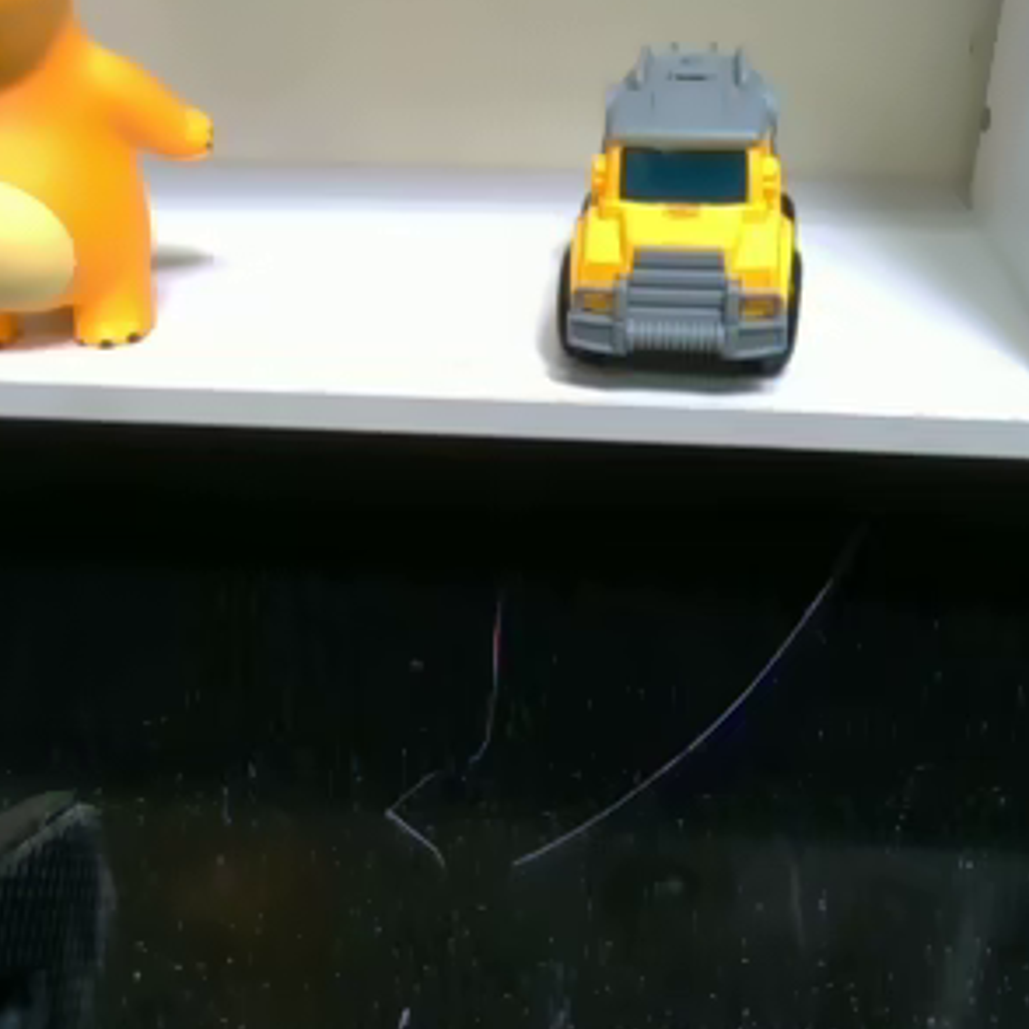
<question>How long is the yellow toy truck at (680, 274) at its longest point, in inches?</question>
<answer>Best guess, 3.1 in.</answer>
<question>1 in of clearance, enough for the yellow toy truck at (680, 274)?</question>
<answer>no</answer>
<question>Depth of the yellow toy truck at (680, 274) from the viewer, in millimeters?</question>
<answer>About 281 mm.</answer>
